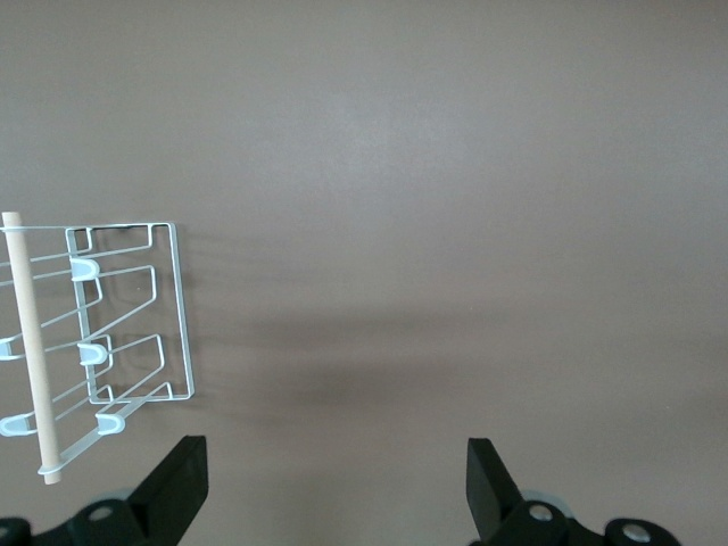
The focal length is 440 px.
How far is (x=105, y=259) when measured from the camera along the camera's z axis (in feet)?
1.804

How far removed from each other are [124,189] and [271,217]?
0.184 meters

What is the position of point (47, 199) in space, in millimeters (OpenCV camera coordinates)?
(-397, -97, 542)

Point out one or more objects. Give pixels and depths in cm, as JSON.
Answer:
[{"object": "rack", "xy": [180, 307], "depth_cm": 55.7}]

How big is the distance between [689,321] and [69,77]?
2.688 feet

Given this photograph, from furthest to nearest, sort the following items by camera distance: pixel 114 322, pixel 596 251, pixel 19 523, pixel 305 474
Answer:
pixel 305 474 > pixel 596 251 > pixel 114 322 > pixel 19 523

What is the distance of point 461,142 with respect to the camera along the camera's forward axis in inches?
20.73

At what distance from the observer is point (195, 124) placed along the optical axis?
52.7 cm

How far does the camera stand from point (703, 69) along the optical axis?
0.511 metres

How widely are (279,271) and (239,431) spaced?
22.3 cm

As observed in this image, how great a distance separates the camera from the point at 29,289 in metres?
0.384

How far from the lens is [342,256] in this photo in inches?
21.58

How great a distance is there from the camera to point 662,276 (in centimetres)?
54.7

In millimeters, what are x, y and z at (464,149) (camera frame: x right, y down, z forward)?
(116, -154, 527)

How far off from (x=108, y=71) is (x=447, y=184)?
0.426 meters

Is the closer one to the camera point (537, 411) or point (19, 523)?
point (19, 523)

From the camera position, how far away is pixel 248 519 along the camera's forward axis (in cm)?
60.2
